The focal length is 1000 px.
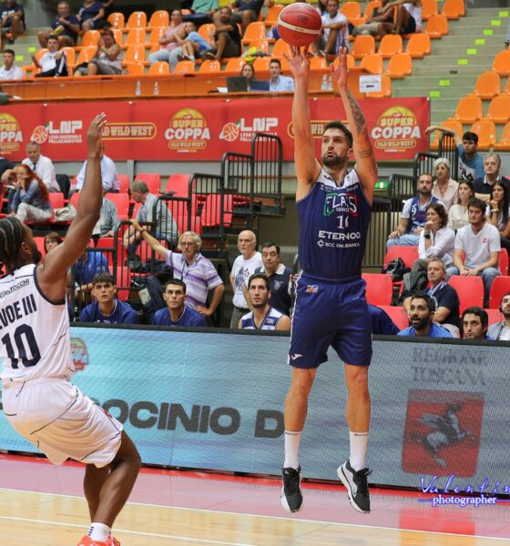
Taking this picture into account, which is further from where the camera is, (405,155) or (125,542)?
(405,155)

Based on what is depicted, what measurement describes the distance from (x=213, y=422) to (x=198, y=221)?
18.7 feet

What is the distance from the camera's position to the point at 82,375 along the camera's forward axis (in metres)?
9.84

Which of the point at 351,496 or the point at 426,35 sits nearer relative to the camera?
the point at 351,496

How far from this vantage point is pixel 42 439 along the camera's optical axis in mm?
5422

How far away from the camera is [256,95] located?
52.0ft

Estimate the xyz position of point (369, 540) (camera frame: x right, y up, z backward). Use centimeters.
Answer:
(76, -178, -664)

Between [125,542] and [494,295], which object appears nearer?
[125,542]

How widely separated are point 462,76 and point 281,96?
3.71 metres

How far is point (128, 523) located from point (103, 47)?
14.6 metres

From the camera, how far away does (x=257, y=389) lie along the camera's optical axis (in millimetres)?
8953

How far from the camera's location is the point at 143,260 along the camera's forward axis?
1401 centimetres

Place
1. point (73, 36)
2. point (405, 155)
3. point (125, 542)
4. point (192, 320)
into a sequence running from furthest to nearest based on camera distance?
point (73, 36)
point (405, 155)
point (192, 320)
point (125, 542)

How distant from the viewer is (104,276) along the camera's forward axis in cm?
1061

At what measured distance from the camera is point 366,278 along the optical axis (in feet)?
38.6

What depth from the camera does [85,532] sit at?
6812 millimetres

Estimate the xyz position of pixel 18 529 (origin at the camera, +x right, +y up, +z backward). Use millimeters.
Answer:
(-1620, -1757, -6871)

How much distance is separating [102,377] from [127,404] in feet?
1.36

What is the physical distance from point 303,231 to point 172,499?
8.71ft

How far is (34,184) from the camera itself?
49.2ft

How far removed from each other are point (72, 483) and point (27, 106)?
33.4 feet

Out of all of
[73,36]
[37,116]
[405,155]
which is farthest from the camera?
[73,36]

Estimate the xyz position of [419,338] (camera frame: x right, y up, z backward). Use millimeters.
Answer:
(1375, -552, -8383)
